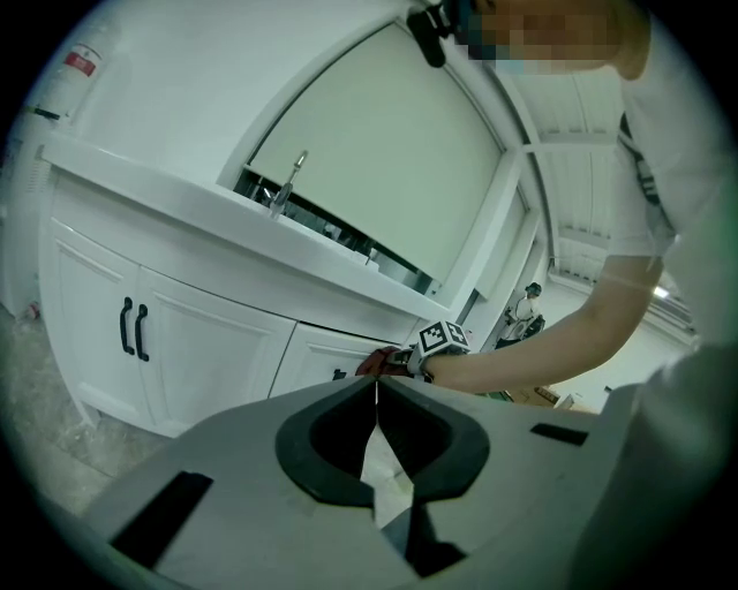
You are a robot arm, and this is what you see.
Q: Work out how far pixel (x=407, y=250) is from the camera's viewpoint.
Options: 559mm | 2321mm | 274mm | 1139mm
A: 1139mm
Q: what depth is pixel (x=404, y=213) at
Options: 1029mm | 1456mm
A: 1029mm
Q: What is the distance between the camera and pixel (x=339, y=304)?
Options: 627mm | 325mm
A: 325mm
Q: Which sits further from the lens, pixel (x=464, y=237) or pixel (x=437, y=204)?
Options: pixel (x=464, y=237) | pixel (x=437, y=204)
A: pixel (x=464, y=237)
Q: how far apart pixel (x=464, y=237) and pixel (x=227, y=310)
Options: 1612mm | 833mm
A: 1612mm
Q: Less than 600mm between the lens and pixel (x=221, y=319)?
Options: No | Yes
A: Yes
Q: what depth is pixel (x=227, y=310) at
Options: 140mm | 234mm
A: 234mm
